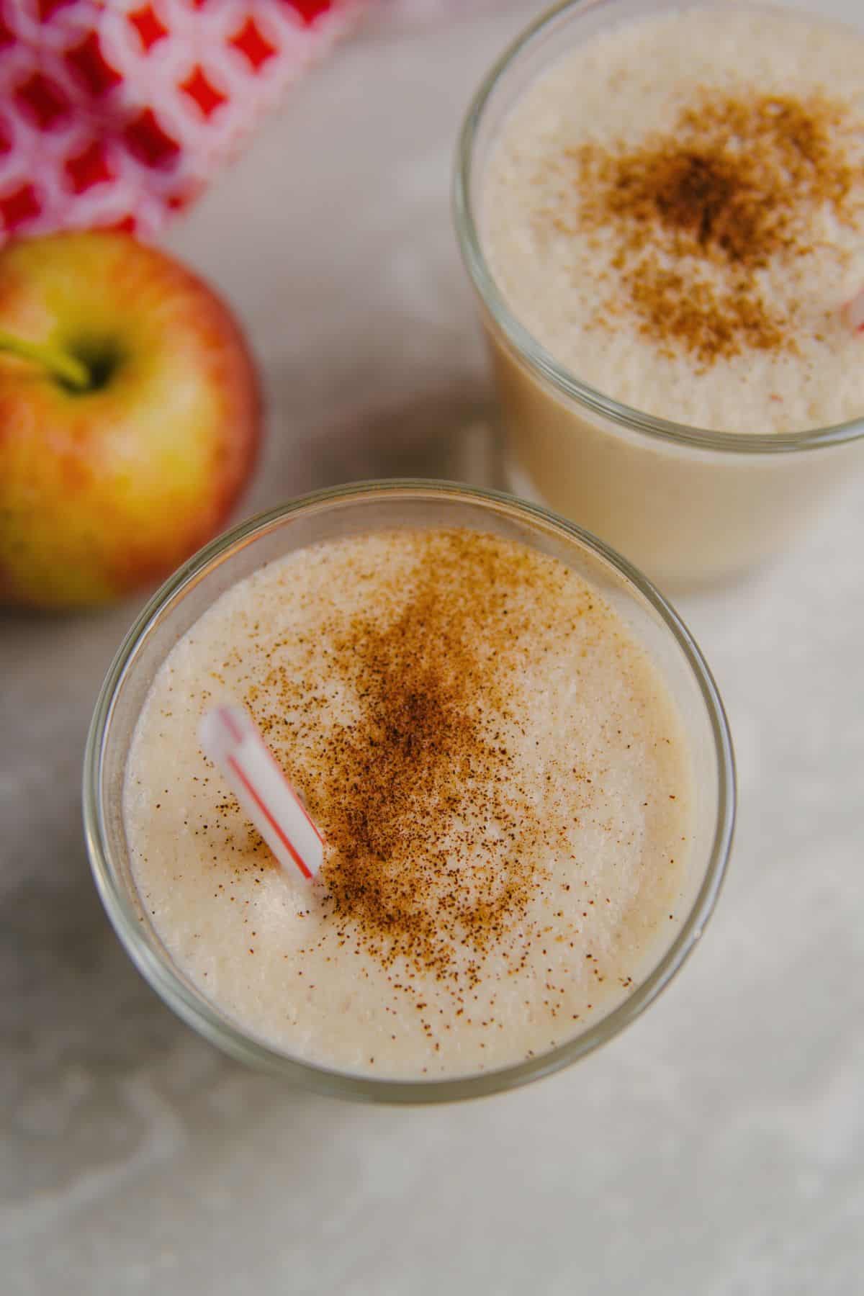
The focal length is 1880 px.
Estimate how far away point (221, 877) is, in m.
0.250
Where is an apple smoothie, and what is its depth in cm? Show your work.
Position in the image: (417, 806)
Endpoints: (126, 775), (690, 834)
Size in pixels = √((690 − 126)² + (834 − 775)²) = 567 px
Actual size ≈ 7.6 cm
Distance from the camera = focal length × actual size / size in pixels = 1880 × 7.6 / 567 = 25.2 cm
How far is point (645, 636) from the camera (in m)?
0.261
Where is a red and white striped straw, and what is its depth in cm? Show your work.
Position in the image: (262, 788)
Endpoints: (212, 711), (316, 874)
Size in pixels = √((316 − 212)² + (874 − 711)²) = 193 px
Actual size ≈ 2.3 cm
Distance from the camera = focal length × actual size / size in pixels = 1880 × 2.3 / 193 = 22.4 cm
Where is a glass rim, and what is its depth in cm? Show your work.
Position in the image: (309, 1069)
Endpoints: (92, 862), (729, 774)
Size in pixels = √((729 − 92)² + (862 − 774)²) = 643 px
Actual size ≈ 8.3 cm
Distance from the camera = focal length × actual size / size in pixels = 1880 × 8.3 / 643 = 24.3 cm
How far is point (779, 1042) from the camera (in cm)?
30.4
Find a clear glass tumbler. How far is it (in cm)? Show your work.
Position in the image: (353, 523)
Endpoints: (83, 792), (721, 704)
Size in pixels = √((721 − 83)² + (792 − 704)²) = 644 px
Actual size ≈ 8.8 cm
Distance from the camera = focal length × actual size / size in pixels = 1880 × 8.8 / 644 = 25.7 cm
